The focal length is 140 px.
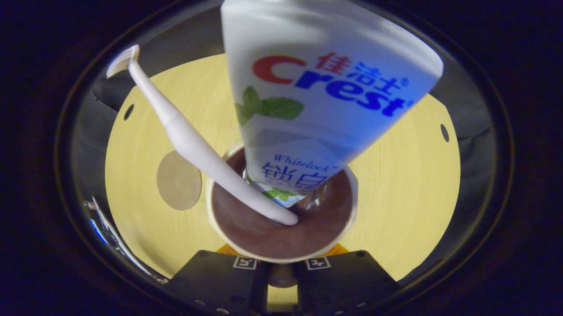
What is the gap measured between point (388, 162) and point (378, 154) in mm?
35

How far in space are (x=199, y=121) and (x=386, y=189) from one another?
1.429ft

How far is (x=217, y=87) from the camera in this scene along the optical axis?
0.272 meters

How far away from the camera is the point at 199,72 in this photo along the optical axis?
28.5 centimetres

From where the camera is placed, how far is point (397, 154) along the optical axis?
0.249 metres

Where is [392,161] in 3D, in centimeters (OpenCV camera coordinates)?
(24.4, 0.1, 24.6)

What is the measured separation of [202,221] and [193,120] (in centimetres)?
24.9

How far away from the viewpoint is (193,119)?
26.0 cm

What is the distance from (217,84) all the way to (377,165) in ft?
1.388

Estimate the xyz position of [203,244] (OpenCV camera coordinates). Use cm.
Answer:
(-17.0, 20.4, 21.8)

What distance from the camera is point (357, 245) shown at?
0.219 metres

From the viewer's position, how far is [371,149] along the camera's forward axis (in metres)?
0.250

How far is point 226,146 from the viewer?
251mm

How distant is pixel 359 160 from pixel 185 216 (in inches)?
14.99

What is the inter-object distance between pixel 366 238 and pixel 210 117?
1.470 feet

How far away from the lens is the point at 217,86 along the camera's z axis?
0.273 metres

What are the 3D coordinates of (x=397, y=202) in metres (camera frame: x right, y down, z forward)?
(0.265, 0.109, 0.232)

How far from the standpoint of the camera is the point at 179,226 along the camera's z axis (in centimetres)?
22.2
